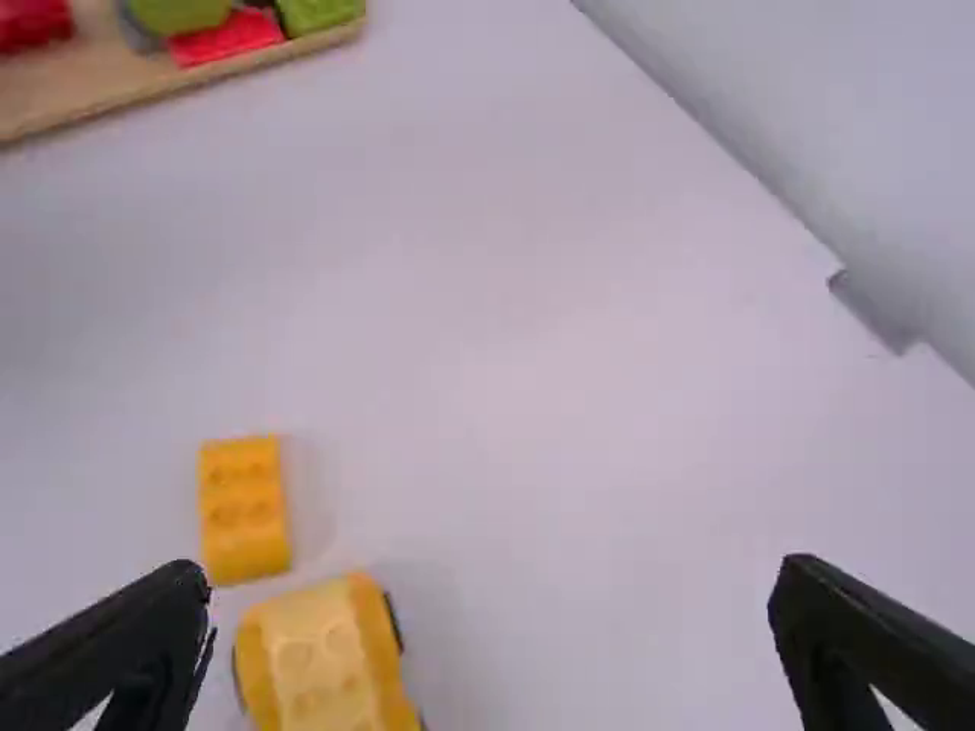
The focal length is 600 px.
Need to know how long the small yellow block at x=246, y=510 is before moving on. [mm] It measures roughly 60 millimetres.
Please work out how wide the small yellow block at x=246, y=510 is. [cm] Roughly 3.4 centimetres.
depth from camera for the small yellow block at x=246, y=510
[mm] Looks like 243 millimetres.
